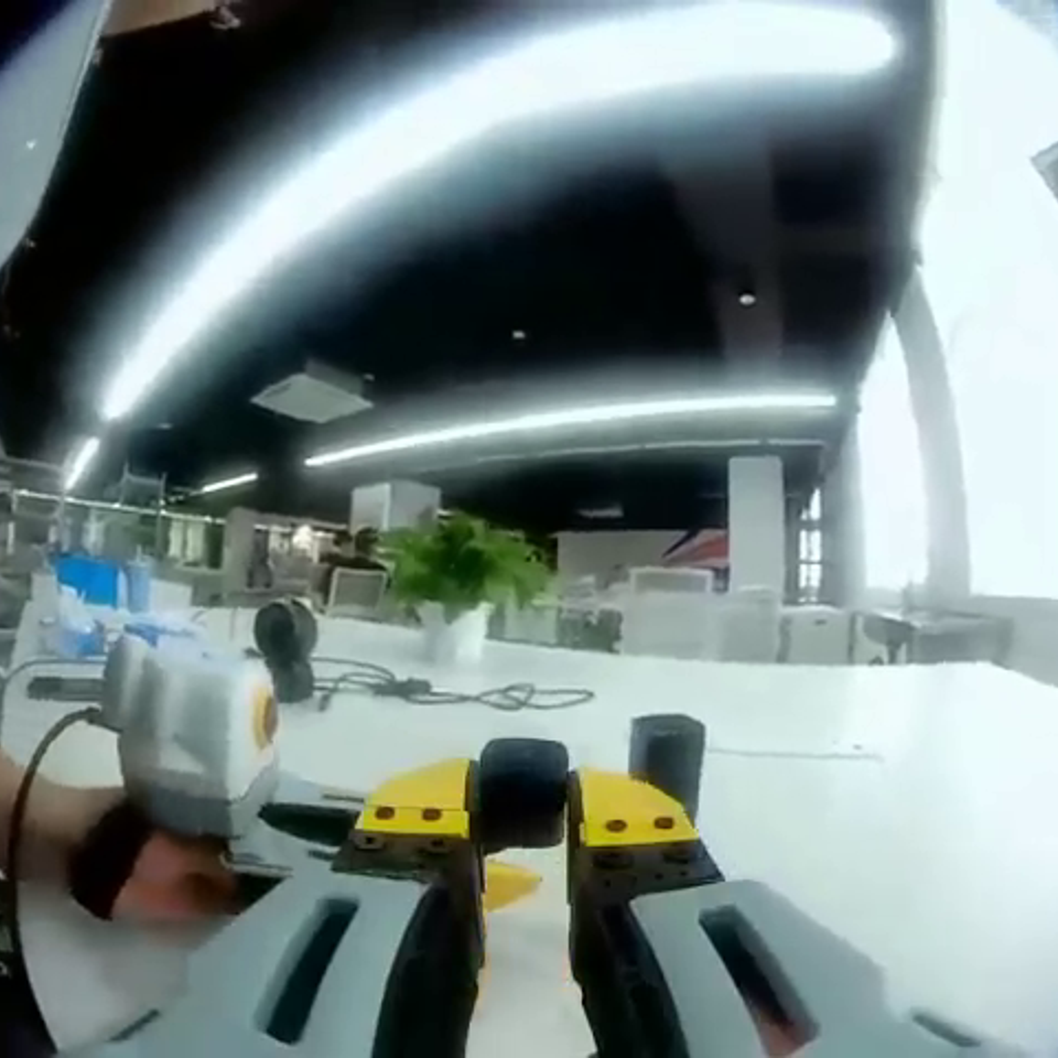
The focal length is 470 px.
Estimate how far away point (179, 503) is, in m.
4.027
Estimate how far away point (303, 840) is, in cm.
14.3
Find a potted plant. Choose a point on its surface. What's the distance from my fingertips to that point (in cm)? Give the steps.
Where the fingertips would meet: pixel (582, 732), depth ≈ 12.8 cm
Potted plant: pixel (461, 567), depth ≈ 88.2 cm
Ahead = object depth - fingertip depth = 88.2 - 12.8 = 75.4 cm
Right of the fingertips ≈ -16.8 cm
Down from the fingertips ≈ -0.7 cm
Distance = √(ahead² + right² + down²) = √(75.4² + (-16.8)² + (-0.7)²) = 77.3 cm
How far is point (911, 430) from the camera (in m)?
1.969
